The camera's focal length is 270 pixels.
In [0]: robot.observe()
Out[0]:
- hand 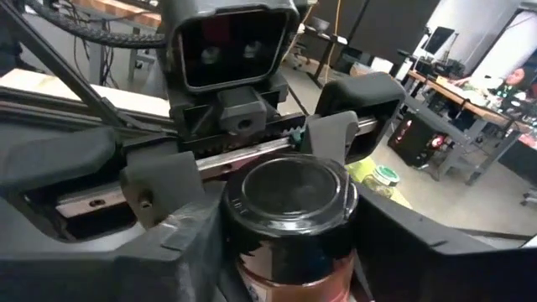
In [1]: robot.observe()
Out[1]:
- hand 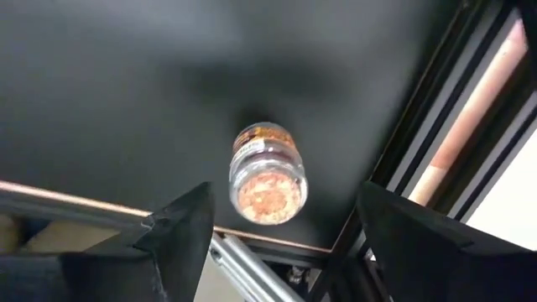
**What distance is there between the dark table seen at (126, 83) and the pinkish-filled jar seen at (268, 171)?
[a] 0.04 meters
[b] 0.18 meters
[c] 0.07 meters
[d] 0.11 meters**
d

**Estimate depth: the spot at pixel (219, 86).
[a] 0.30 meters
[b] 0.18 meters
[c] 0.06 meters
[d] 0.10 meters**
b

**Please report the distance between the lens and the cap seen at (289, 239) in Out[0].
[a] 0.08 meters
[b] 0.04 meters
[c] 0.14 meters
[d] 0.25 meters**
a

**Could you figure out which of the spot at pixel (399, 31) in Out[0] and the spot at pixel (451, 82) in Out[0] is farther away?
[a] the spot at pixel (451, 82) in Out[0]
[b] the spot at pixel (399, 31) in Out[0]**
b

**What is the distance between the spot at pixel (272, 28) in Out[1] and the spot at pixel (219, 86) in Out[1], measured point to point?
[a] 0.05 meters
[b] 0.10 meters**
a

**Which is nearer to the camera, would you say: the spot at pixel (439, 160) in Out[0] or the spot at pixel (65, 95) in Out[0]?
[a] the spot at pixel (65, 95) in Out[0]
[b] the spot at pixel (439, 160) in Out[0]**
a

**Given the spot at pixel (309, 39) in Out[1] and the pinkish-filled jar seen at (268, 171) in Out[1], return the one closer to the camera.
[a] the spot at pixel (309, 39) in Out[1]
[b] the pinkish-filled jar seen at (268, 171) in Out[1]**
b

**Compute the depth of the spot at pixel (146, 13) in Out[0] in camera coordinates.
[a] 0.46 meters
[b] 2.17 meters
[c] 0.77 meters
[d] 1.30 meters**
d

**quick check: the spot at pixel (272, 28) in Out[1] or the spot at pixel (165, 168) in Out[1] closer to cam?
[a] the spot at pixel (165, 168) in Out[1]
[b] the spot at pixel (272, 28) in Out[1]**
b

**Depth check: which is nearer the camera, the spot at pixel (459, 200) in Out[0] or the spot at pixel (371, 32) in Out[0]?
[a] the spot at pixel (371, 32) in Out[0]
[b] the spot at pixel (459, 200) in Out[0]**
b

